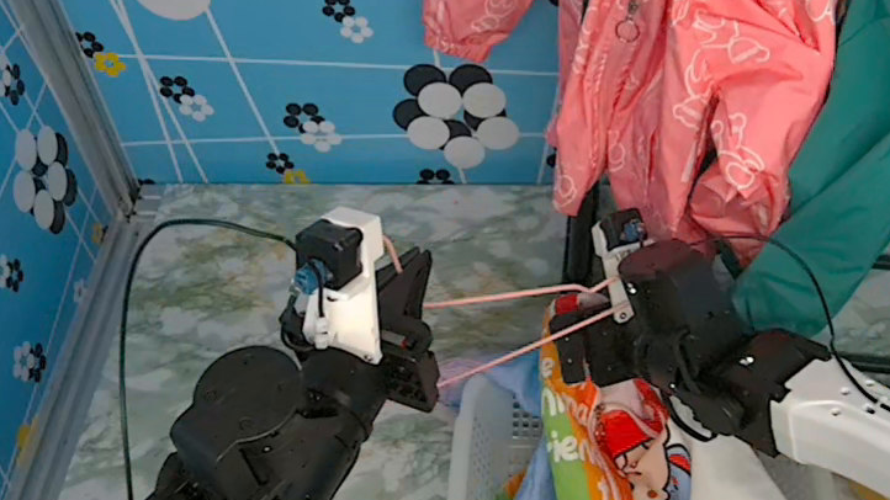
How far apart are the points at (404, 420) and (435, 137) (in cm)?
40.3
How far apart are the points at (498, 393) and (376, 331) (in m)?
0.376
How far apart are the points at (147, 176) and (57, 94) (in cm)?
18.8
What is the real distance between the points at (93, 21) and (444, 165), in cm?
46.5
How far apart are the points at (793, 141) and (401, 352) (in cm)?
33.2
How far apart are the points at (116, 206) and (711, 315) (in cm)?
91.2
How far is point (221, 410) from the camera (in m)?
0.460
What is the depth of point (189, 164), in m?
1.241
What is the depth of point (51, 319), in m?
1.115
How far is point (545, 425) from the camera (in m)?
0.849
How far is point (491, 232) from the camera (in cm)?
119.1
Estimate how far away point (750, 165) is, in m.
0.663
